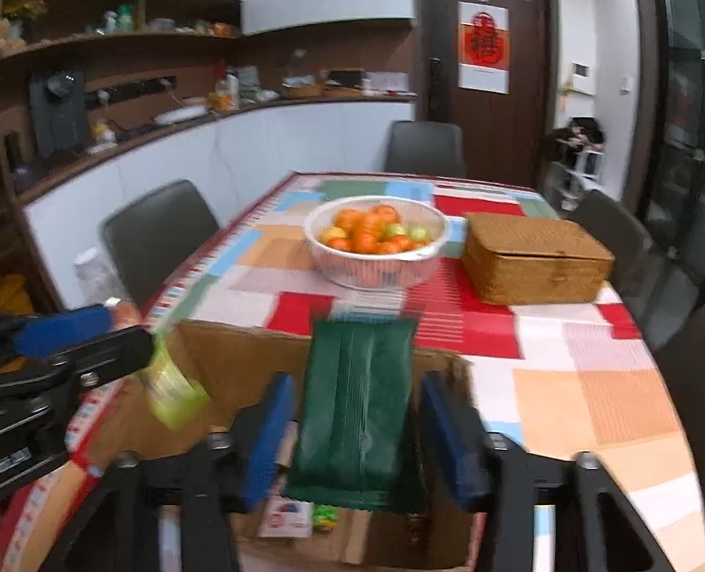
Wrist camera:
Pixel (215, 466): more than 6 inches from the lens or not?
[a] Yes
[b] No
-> [b] No
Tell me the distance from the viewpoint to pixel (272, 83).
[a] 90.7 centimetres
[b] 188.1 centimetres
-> [b] 188.1 centimetres
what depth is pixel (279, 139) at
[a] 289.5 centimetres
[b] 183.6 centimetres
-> [b] 183.6 centimetres
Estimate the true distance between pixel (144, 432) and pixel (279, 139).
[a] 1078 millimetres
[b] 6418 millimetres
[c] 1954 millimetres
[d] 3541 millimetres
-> [c] 1954 millimetres
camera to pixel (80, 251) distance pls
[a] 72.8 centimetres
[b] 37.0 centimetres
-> [a] 72.8 centimetres
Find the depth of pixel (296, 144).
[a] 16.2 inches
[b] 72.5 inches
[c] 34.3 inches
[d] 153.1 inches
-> [b] 72.5 inches
